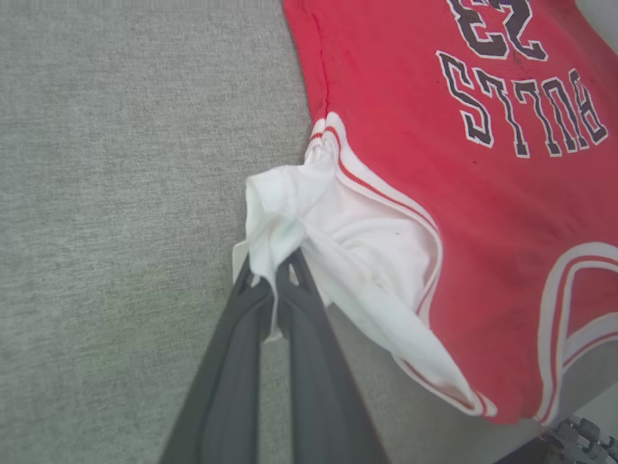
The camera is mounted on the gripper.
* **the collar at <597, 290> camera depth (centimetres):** 20.9
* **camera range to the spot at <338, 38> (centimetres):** 18.4
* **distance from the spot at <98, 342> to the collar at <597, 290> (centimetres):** 28.2
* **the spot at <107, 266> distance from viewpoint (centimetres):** 11.8
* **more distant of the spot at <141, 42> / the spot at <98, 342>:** spot at <141, 42>
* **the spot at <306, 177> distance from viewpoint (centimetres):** 13.8
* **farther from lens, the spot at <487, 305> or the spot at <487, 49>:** spot at <487, 49>
